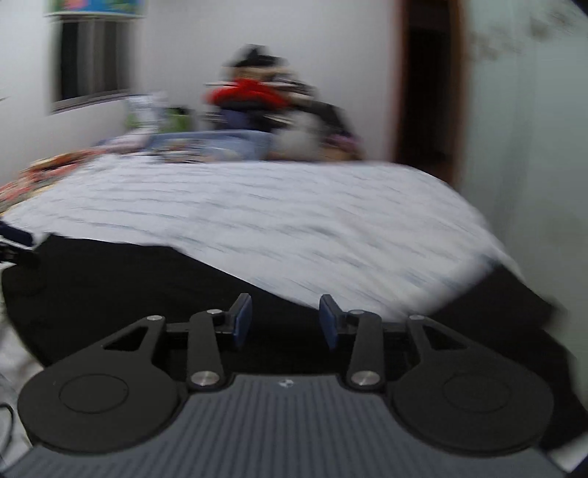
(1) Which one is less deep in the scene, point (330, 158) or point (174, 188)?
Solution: Point (174, 188)
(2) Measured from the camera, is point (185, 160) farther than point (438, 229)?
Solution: Yes
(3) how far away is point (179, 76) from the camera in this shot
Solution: 264.7 cm
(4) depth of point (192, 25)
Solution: 231.5 cm
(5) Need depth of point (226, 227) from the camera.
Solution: 44.4 cm
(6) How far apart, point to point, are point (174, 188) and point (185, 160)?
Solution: 48.7 cm
